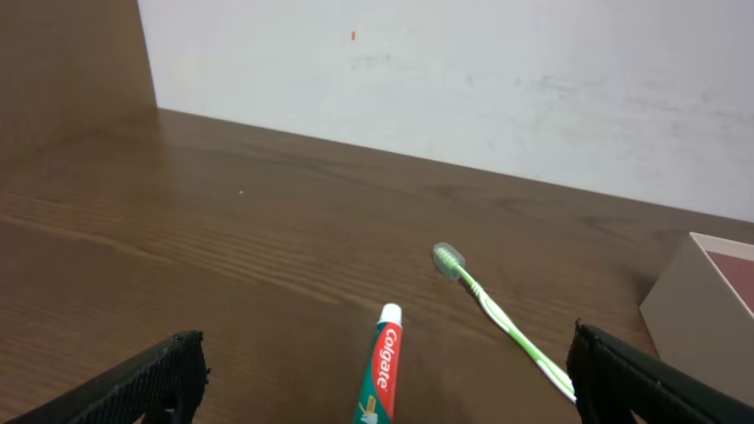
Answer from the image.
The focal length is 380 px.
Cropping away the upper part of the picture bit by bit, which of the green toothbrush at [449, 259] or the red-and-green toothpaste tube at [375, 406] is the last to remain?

The red-and-green toothpaste tube.

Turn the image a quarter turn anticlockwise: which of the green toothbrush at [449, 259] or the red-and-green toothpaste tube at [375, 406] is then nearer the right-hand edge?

The red-and-green toothpaste tube.

